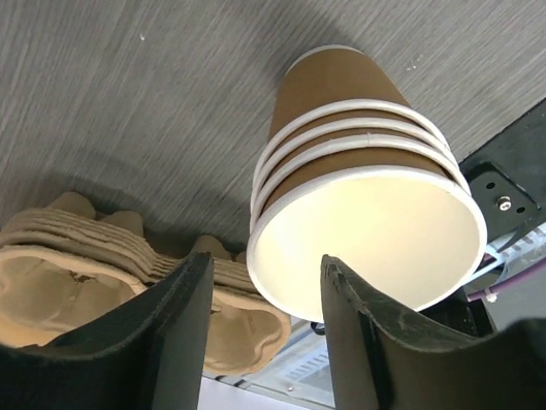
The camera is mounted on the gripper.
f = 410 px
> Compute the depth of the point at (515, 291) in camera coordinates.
394 mm
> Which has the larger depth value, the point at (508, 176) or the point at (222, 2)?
The point at (508, 176)
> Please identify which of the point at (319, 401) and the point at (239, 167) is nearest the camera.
The point at (239, 167)
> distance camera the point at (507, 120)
262 mm
